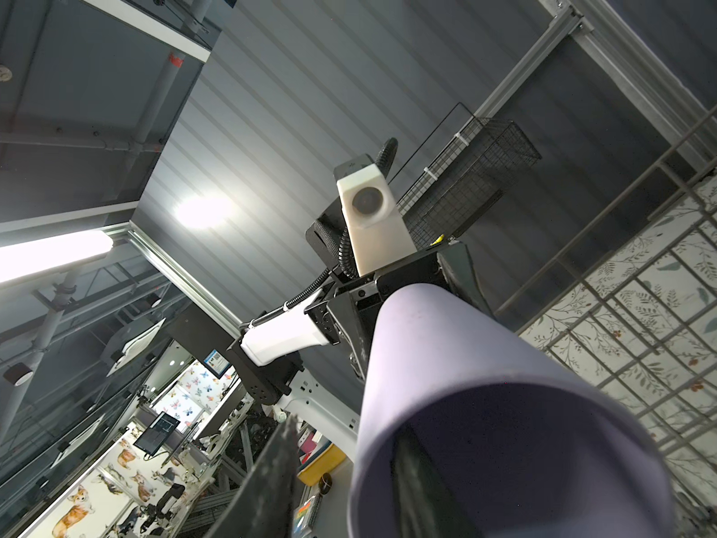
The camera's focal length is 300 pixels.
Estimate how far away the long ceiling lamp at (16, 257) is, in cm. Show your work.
Real span ≈ 6.6 cm
Opposite edges: (13, 244), (22, 277)
Span in pixels = √((22 - 13)² + (277 - 244)²) = 34 px
Depth = focal length · real span / span in pixels = 300 · 6.6 / 34 = 58.2 cm
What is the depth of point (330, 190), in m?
0.743
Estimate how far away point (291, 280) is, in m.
0.831
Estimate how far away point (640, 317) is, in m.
0.467
